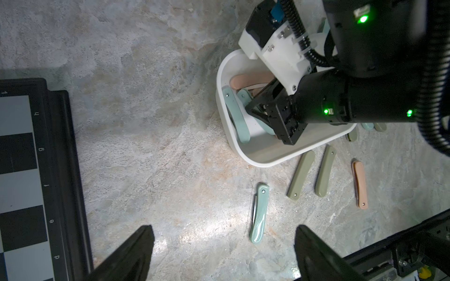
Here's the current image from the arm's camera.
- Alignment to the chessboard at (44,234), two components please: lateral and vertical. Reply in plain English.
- Shift it 0.204 m to the left and 0.081 m down.
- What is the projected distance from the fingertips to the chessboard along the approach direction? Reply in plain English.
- About 0.055 m.
